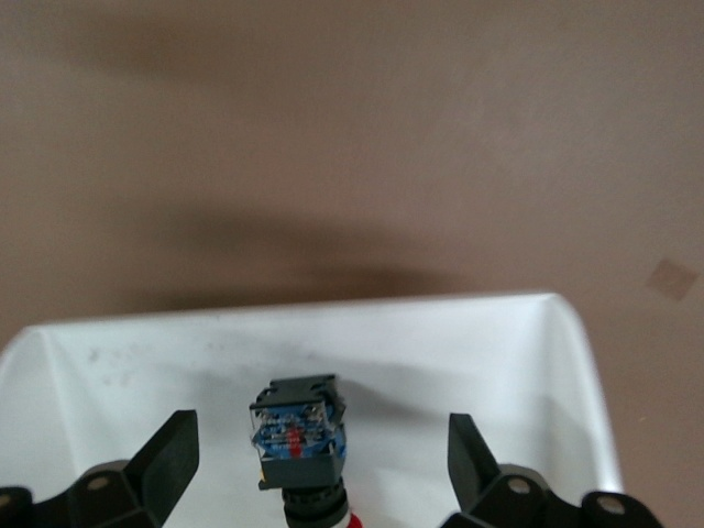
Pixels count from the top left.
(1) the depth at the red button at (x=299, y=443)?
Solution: 192 millimeters
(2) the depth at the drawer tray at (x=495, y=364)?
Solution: 212 millimeters
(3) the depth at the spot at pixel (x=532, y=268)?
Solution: 324 millimeters
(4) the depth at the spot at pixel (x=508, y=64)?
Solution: 297 millimeters
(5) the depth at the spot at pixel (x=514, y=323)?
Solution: 205 millimeters
